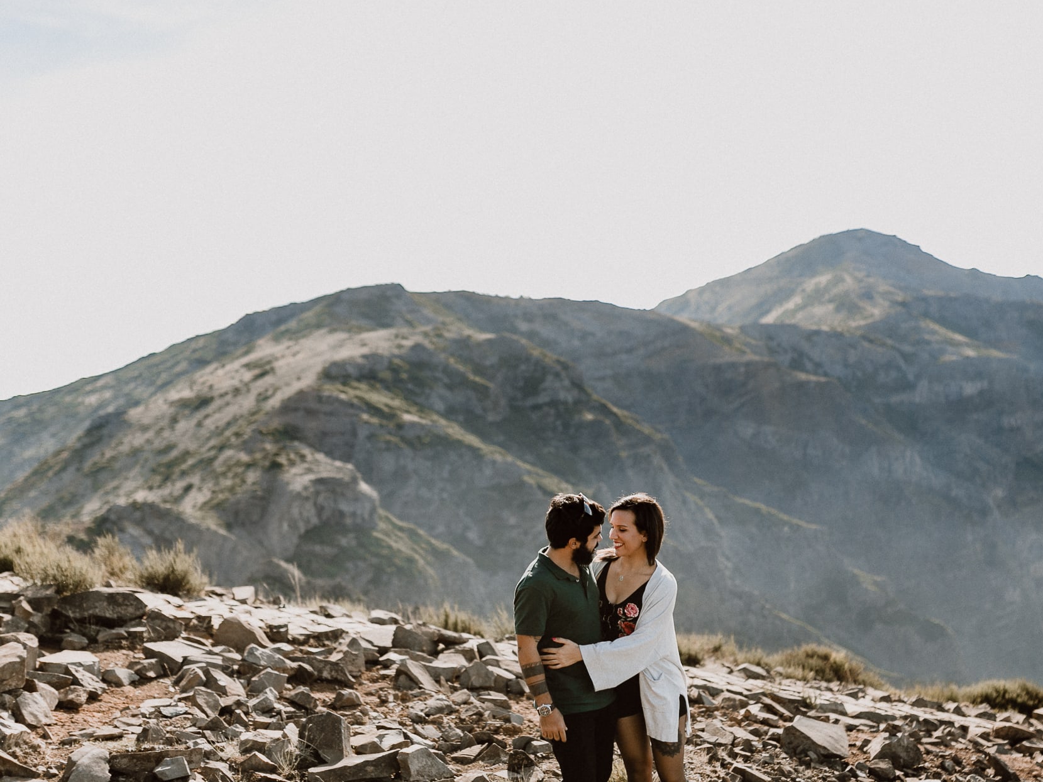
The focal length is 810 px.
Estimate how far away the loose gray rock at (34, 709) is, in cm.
599.6
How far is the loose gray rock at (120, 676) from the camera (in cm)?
709.8
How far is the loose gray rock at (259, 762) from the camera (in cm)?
554.7
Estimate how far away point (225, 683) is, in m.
7.145
